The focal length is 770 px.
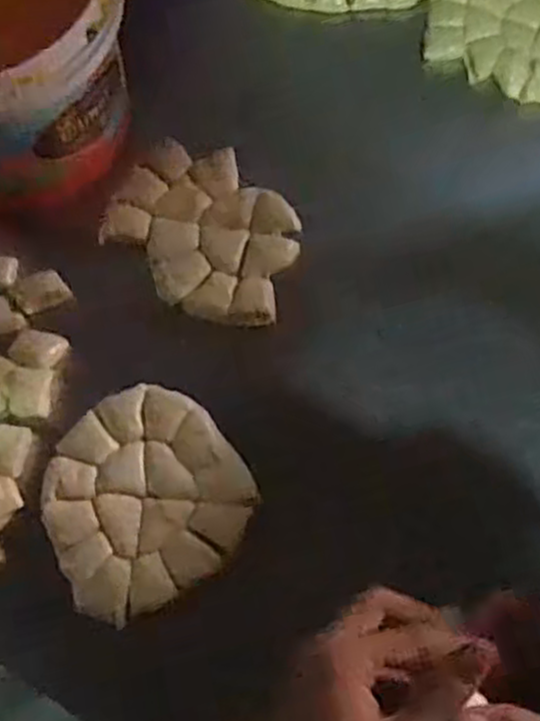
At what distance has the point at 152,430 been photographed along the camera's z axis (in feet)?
1.928

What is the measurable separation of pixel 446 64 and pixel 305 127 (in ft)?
0.494

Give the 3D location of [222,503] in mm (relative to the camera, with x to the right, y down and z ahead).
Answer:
(-35, 104, 569)

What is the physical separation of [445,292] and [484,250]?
5.5 centimetres

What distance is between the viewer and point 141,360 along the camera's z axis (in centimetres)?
73.9

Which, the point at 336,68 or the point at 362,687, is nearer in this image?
the point at 362,687

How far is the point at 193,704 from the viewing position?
68.8cm

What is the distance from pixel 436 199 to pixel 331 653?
1.623 feet

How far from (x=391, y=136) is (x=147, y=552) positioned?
1.505 feet

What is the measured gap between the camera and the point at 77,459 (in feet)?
1.901

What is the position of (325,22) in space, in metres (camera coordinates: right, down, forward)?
(0.055, -0.337, 0.744)

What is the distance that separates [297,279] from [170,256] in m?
0.164

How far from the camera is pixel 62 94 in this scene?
0.557 m

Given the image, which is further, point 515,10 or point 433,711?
point 515,10

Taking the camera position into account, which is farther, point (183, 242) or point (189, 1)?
point (189, 1)

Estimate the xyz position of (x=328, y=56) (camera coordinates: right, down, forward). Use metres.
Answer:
(0.059, -0.304, 0.748)

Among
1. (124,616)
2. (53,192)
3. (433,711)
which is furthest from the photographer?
(53,192)

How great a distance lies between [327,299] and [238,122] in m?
0.200

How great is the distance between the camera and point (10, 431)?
596 millimetres

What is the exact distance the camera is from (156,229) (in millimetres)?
655

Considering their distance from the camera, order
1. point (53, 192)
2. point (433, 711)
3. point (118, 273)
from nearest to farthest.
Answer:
point (433, 711) < point (53, 192) < point (118, 273)

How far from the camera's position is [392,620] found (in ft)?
1.353

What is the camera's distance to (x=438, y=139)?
739 mm
